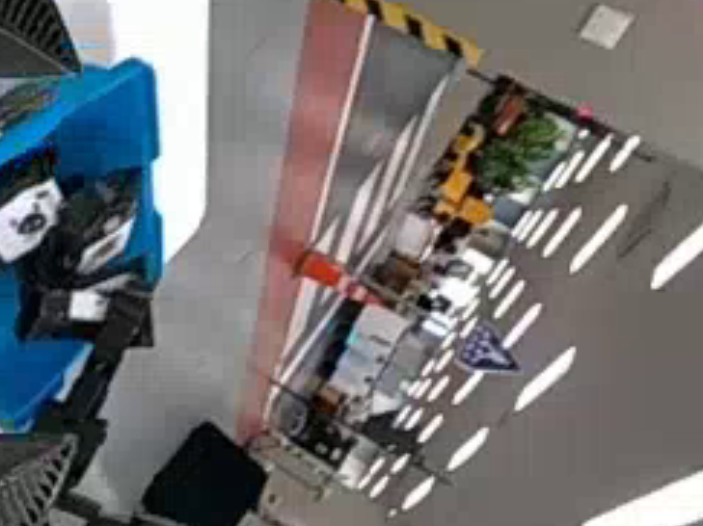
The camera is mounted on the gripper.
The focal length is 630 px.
In this image, the depth of the surface at 339,177 is roughly 5.01 metres.
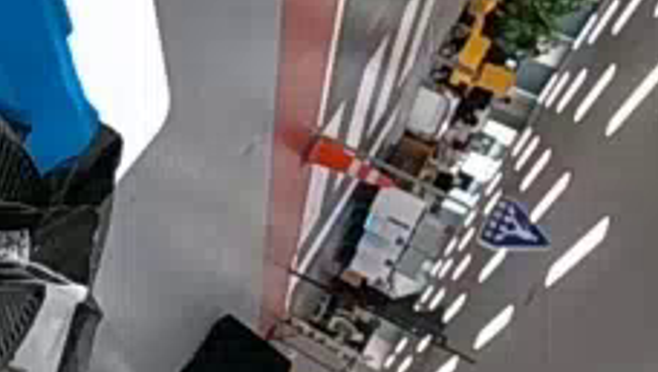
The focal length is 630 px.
In this image, the depth of the surface at 255,246 is roughly 5.00 metres.
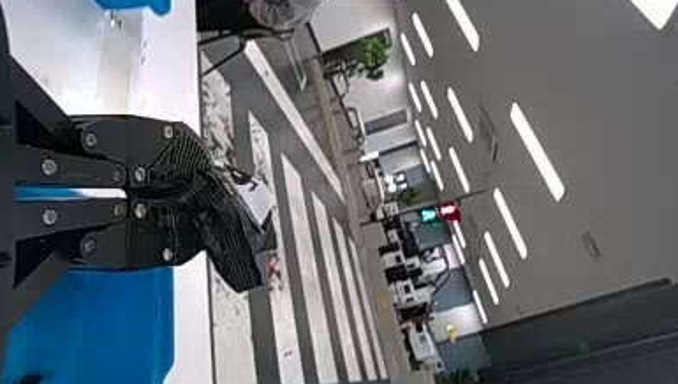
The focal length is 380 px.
In this image, the depth of the surface at 582,44 is roughly 3.00 metres.
